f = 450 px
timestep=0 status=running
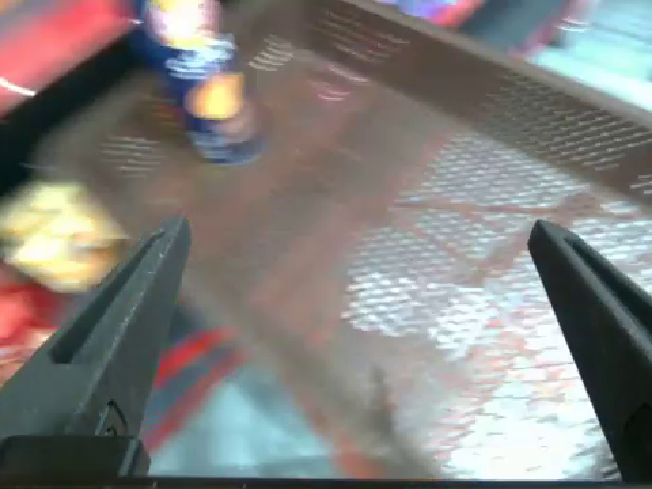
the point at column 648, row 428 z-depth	7 centimetres
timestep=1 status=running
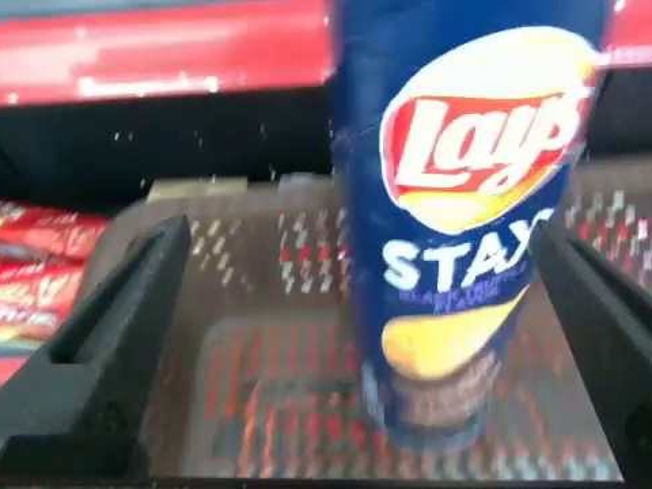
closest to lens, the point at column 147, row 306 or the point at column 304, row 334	the point at column 147, row 306
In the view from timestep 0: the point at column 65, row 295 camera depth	69 centimetres
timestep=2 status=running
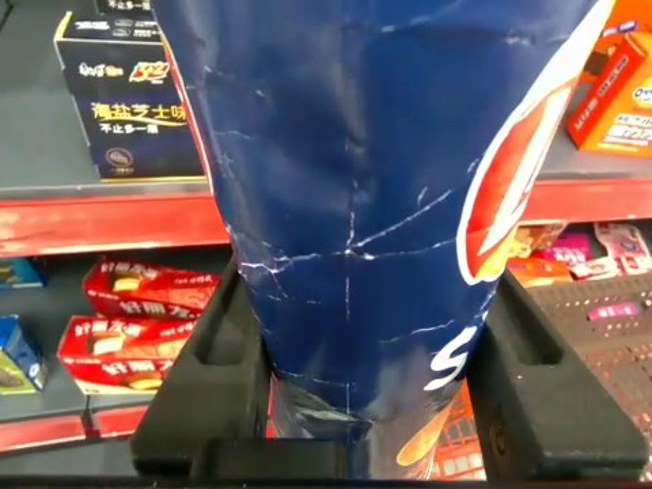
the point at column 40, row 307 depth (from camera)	67 centimetres
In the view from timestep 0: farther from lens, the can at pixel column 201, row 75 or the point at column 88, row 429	the can at pixel column 201, row 75
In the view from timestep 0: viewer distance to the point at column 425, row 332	39 centimetres
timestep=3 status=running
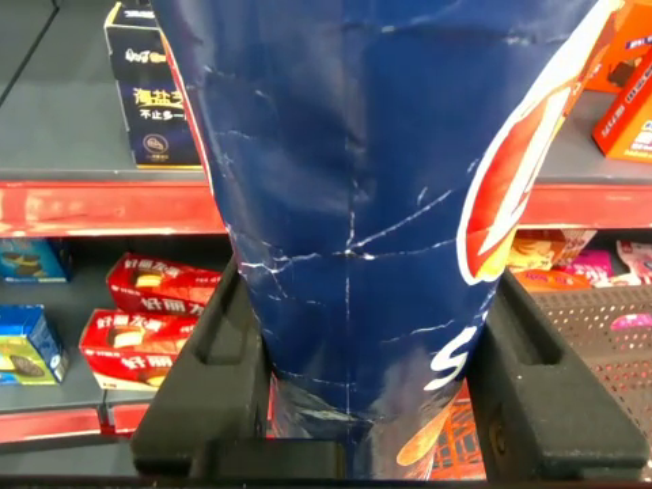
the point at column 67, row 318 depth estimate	67 centimetres
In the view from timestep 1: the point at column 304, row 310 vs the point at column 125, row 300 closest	the point at column 125, row 300
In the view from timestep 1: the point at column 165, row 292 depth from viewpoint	10 centimetres
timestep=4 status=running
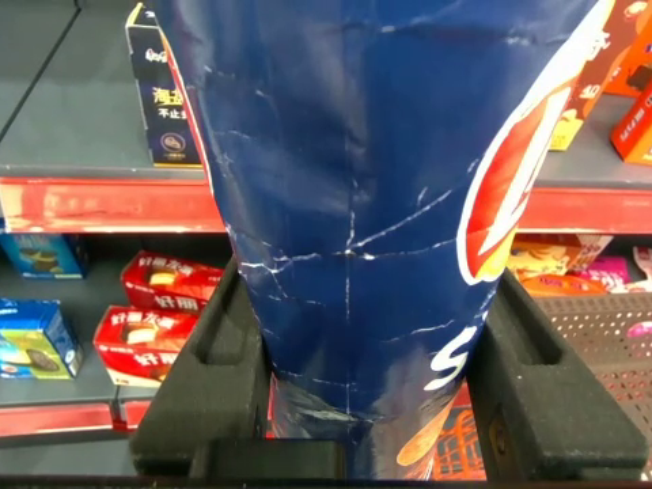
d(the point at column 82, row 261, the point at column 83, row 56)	43 centimetres
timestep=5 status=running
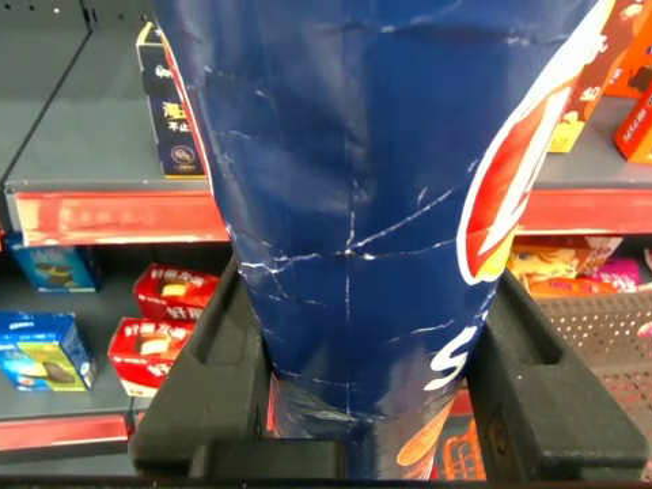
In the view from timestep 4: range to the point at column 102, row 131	32 centimetres
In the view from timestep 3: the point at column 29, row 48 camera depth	37 centimetres
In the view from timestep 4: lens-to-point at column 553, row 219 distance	39 centimetres
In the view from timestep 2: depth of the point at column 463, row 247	6 centimetres
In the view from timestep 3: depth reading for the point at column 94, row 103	33 centimetres
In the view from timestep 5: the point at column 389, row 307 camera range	7 centimetres
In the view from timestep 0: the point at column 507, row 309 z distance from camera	39 centimetres
